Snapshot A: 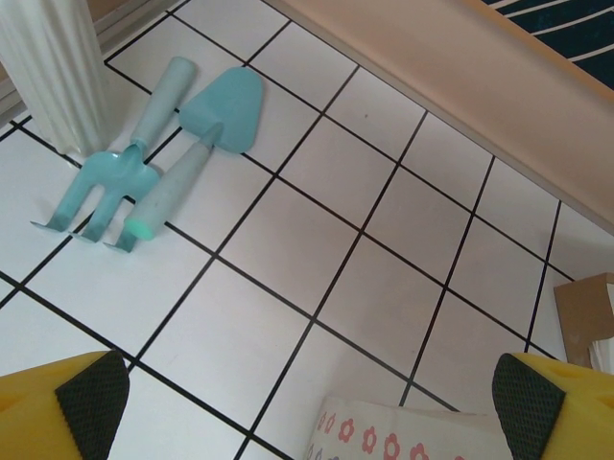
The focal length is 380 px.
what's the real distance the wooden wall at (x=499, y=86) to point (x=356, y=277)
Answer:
Just about 29.0 cm.
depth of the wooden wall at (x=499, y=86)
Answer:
It's about 43.8 cm away.
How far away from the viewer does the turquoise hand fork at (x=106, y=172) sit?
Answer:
Looks like 31.4 cm.
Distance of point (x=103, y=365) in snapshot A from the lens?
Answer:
Somewhere near 8.5 cm.
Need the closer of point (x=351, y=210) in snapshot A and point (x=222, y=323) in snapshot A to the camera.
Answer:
Point (x=222, y=323) in snapshot A is the nearer one.
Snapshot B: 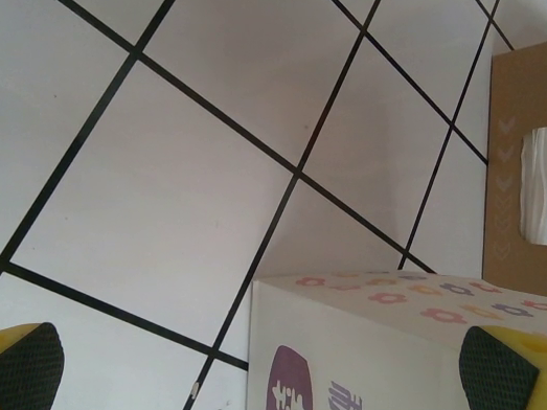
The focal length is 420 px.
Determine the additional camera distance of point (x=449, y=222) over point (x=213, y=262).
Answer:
Estimated 9.9 cm.
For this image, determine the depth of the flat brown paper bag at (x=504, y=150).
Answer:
That's 30.8 cm.
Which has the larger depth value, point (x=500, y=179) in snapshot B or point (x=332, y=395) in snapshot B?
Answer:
Point (x=500, y=179) in snapshot B is more distant.
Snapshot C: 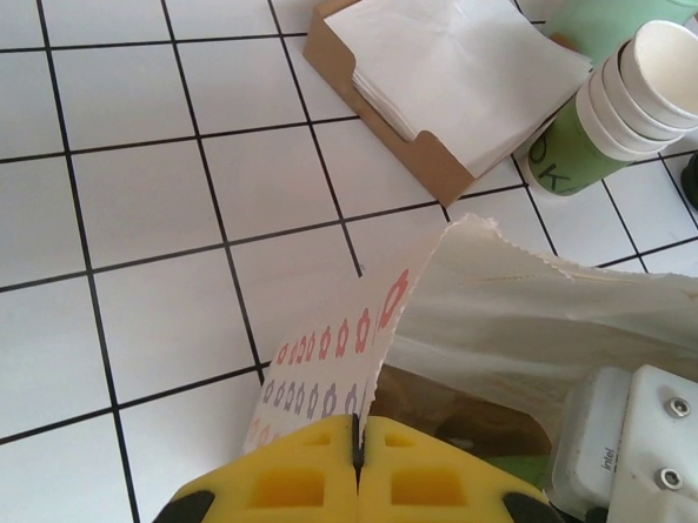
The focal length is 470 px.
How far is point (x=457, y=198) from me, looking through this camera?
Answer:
Maybe 41.3 cm.
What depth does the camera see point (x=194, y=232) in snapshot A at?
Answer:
Its depth is about 32.5 cm.
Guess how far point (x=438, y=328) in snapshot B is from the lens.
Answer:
Around 14.3 cm.
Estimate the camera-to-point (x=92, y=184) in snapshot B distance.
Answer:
Around 16.5 cm.
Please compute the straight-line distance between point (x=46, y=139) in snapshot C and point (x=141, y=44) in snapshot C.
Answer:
My estimate is 12.1 cm.
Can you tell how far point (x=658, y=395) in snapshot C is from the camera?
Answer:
12.4 cm, roughly.
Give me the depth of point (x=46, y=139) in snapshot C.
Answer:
Somewhere near 36.3 cm.
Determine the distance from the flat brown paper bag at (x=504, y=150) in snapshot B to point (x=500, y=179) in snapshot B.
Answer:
Looks like 2.2 cm.
